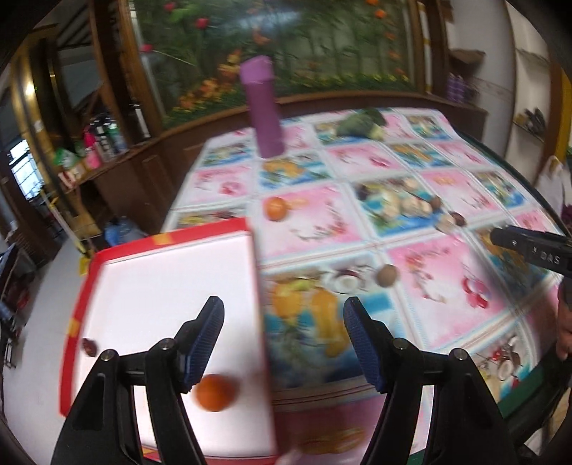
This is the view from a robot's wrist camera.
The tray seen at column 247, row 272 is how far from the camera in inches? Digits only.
9.5
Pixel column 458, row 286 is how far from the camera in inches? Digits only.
7.1
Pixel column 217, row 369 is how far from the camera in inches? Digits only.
6.6
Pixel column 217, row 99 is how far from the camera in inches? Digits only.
42.6
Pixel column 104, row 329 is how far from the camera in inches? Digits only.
7.6
